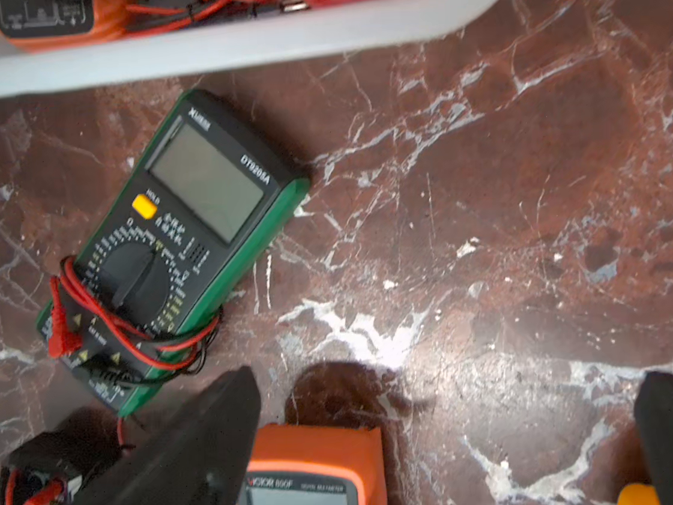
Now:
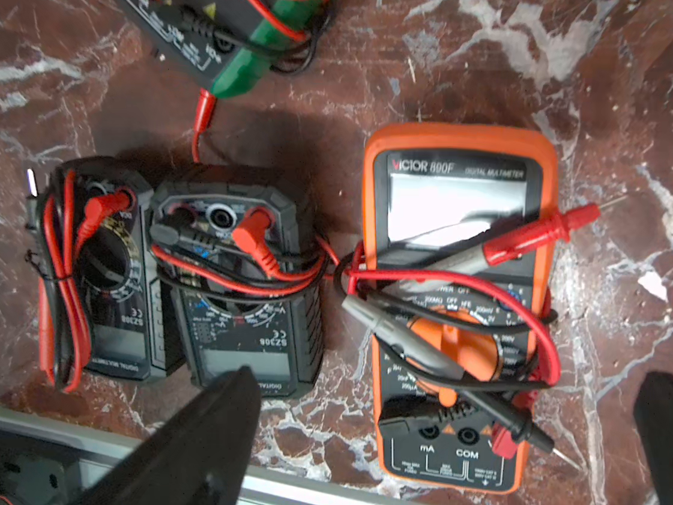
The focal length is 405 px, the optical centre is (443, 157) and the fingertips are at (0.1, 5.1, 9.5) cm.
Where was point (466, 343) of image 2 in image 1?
out of view
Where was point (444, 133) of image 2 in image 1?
[285, 459]
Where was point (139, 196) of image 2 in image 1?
[70, 482]
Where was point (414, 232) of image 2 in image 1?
out of view
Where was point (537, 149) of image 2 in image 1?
[351, 470]
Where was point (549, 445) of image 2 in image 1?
out of view
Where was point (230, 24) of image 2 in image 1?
[130, 367]
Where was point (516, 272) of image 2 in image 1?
out of view
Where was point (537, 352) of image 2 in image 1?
out of view
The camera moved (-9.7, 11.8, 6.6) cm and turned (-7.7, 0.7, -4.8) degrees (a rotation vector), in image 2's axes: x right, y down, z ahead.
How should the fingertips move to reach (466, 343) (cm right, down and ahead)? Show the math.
Match in image 1: out of view, so can't triangulate
Depth ≈ 17.9 cm
Right of the camera ≈ 1.0 cm
Down from the camera ≈ 7.7 cm
Offset = (right, down, depth) - fingertips = (1.0, 7.7, 17.9) - (0.1, 5.1, 9.5) = (0.9, 2.6, 8.4) cm
Between the fingers? no
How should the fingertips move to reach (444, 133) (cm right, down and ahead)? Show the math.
Match in image 1: (285, 459)
Lens distortion: small, but non-square pixels can throw off triangulation
Depth ≈ 16.1 cm
Right of the camera = (x - centre x) × depth / focal length = (444 - 443) × 16.1 / 405 = 0.0 cm
Down from the camera = (y - centre y) × depth / focal length = (133 - 157) × 16.1 / 405 = -1.0 cm
Offset = (right, down, depth) - fingertips = (0.0, -1.0, 16.1) - (0.1, 5.1, 9.5) = (-0.1, -6.1, 6.6) cm
Between the fingers? no
